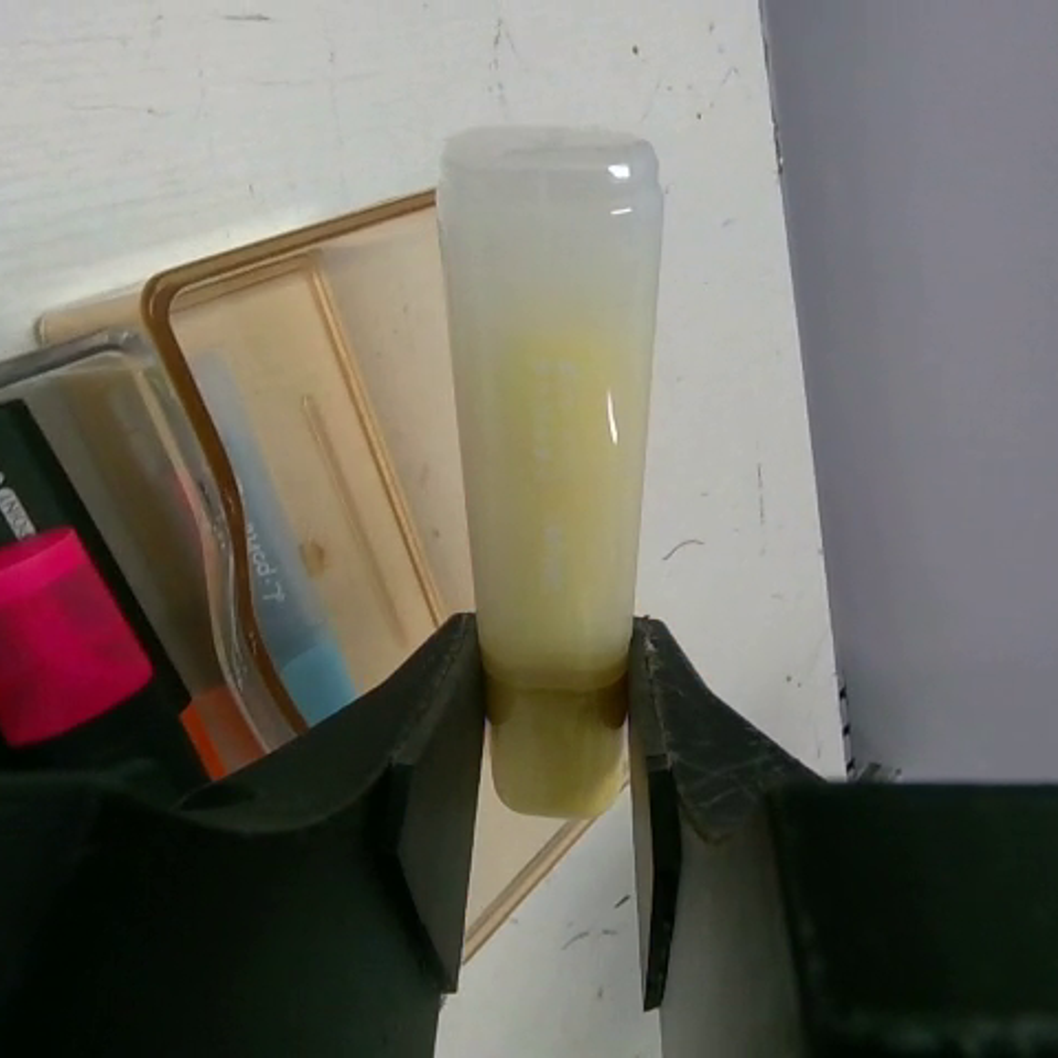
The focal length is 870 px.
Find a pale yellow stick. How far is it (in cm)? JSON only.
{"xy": [552, 375], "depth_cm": 10.5}
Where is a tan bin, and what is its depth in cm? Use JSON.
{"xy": [375, 419], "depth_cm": 23.9}
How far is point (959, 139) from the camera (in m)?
0.39
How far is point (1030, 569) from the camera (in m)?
0.47
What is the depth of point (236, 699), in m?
0.18
